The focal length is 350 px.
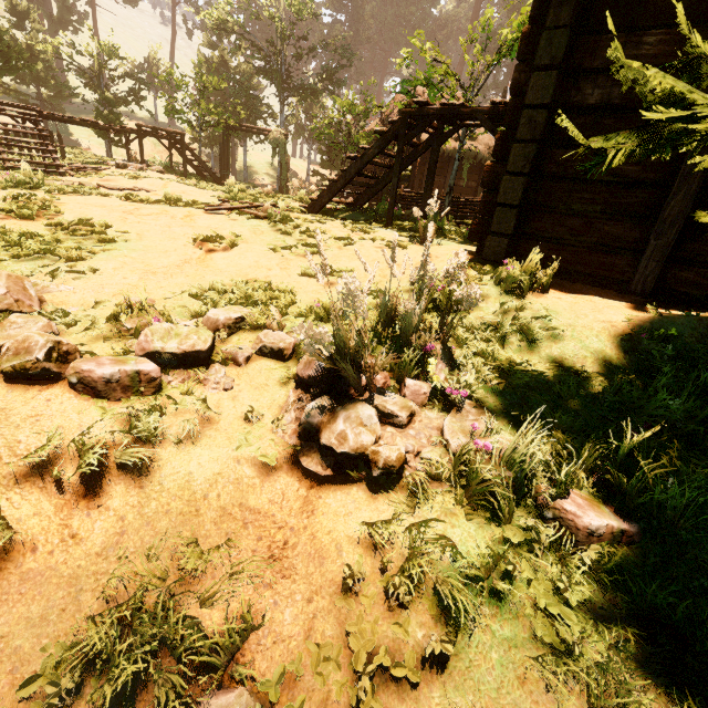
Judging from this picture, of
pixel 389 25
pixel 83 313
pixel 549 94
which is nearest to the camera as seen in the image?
pixel 83 313

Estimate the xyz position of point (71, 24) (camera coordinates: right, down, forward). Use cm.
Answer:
(-2697, -3141, 3378)

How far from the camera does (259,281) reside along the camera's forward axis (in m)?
4.68

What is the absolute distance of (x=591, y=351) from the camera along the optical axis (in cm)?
341

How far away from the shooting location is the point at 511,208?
4.67 m

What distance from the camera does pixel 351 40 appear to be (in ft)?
157

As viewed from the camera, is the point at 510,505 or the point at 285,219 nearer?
the point at 510,505

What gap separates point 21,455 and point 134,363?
2.82ft

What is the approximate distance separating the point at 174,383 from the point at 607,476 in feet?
10.7

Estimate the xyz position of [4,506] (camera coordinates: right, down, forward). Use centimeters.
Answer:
(-197, 86, 200)

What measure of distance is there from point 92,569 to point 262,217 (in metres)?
6.32

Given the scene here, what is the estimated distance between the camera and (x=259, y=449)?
8.41ft

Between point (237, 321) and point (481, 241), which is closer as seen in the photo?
point (237, 321)

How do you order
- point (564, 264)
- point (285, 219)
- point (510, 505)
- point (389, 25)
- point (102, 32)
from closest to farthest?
point (510, 505), point (564, 264), point (285, 219), point (389, 25), point (102, 32)

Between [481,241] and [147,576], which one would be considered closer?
[147,576]

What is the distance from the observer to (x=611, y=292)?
5551 mm

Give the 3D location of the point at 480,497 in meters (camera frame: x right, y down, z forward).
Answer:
(0.79, 0.89, 2.21)

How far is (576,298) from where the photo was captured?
163 inches

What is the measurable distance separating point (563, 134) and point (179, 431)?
538cm

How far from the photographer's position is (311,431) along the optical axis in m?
2.56

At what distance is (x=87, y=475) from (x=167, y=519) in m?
0.59

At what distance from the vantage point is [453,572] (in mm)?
1943

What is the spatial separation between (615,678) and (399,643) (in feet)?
3.49
